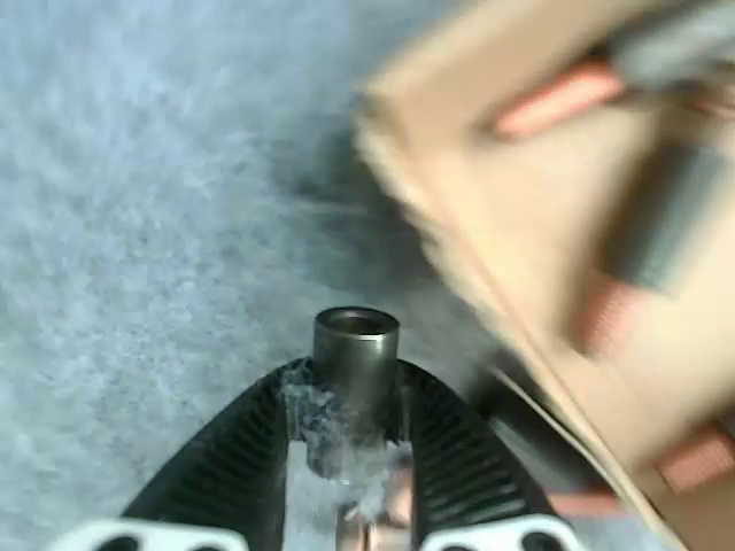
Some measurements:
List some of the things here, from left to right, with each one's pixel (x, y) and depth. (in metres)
- gray and copper cylinder: [355, 362], 0.100 m
- cardboard box: [516, 230], 0.135 m

